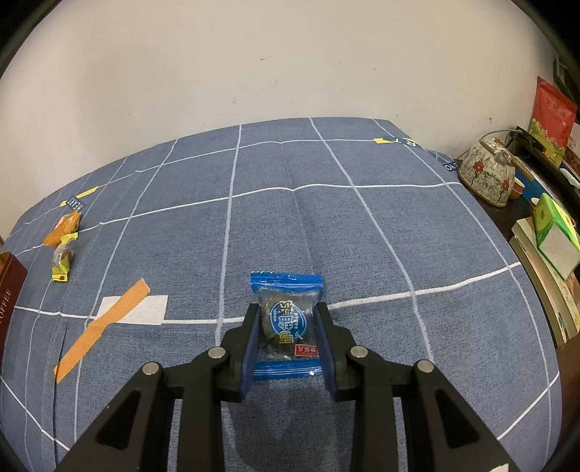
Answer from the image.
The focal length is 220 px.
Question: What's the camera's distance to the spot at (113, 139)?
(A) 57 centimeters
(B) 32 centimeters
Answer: B

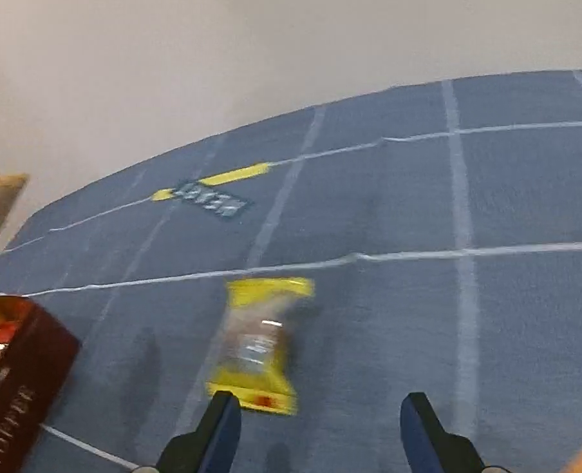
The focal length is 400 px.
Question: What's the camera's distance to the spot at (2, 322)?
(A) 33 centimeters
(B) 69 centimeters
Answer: A

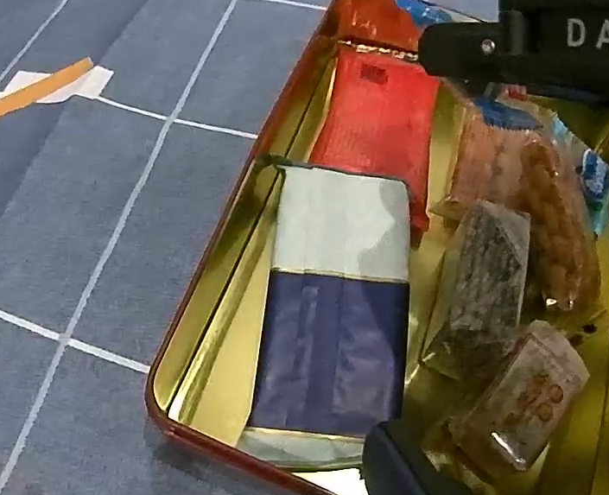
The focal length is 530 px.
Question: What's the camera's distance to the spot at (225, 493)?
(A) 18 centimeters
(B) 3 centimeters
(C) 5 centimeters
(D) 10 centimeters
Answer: A

